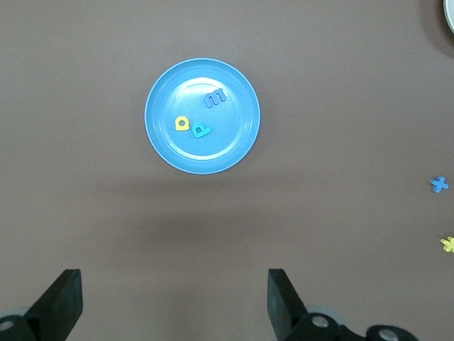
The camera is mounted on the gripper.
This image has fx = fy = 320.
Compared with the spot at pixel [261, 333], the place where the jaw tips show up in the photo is higher.
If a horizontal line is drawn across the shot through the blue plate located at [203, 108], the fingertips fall below it.
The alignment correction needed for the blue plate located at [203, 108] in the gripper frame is 2cm right and 11cm up.
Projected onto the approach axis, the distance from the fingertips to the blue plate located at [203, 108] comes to 40cm.
